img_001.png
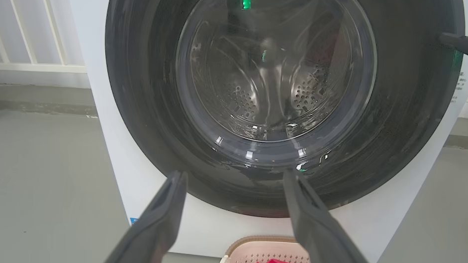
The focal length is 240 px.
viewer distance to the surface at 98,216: 713 millimeters
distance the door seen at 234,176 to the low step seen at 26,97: 1449 millimeters
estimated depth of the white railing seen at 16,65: 1247 millimeters
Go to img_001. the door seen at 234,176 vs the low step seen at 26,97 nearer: the door
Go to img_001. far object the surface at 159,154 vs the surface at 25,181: the surface at 25,181
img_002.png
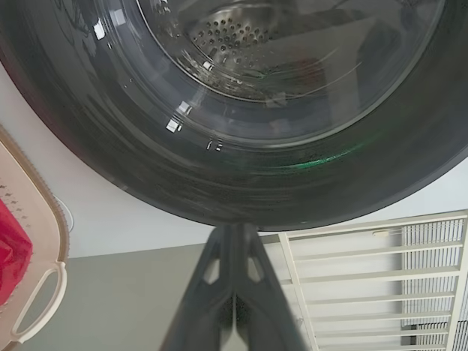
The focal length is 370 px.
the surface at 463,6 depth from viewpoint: 289 millimeters
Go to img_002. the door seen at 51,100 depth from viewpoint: 344 millimeters
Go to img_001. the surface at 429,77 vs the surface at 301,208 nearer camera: the surface at 301,208
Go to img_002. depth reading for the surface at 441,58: 314 millimeters
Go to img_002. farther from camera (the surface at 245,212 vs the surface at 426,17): the surface at 245,212
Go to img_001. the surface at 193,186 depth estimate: 433 millimeters
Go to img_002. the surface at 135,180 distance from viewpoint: 391 millimeters
